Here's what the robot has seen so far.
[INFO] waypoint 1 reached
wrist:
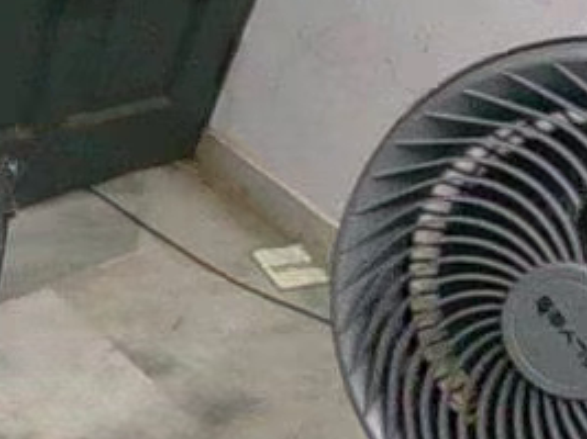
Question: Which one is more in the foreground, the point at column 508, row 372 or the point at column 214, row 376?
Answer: the point at column 508, row 372

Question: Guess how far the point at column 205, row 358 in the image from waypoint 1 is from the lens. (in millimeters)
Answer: approx. 1260 mm

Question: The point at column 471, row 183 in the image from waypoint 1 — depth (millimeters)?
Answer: approx. 441 mm

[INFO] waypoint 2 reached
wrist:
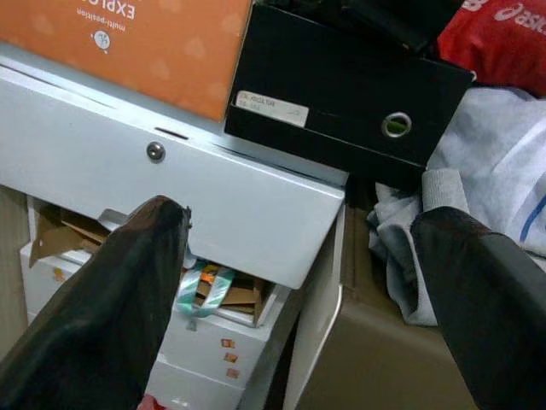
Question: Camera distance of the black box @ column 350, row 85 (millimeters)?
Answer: approx. 294 mm

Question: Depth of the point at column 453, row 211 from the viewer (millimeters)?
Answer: approx. 92 mm

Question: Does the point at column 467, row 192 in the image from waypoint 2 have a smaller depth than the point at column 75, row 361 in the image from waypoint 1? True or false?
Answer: true

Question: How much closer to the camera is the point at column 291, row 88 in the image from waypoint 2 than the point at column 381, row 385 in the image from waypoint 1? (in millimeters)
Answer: 177 mm

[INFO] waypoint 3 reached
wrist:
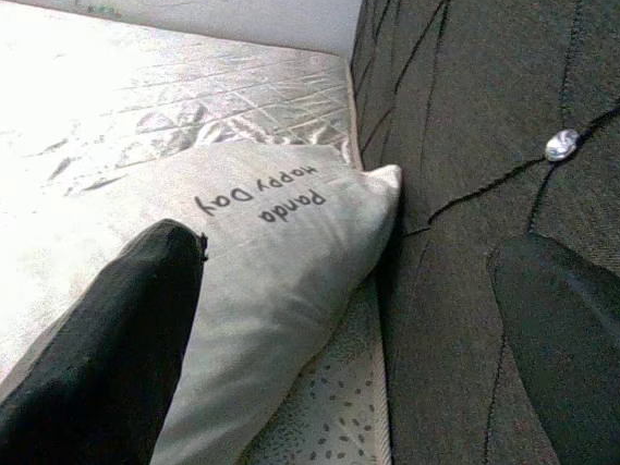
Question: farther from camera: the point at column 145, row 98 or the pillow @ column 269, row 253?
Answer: the point at column 145, row 98

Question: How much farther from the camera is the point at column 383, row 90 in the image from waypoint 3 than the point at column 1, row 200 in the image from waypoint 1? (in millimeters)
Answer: 605 mm

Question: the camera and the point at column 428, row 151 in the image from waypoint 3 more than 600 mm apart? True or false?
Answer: false

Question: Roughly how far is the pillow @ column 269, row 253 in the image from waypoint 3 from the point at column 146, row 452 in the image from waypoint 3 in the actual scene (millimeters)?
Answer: approx. 325 mm

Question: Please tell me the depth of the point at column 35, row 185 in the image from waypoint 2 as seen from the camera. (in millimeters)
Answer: approx. 438 mm

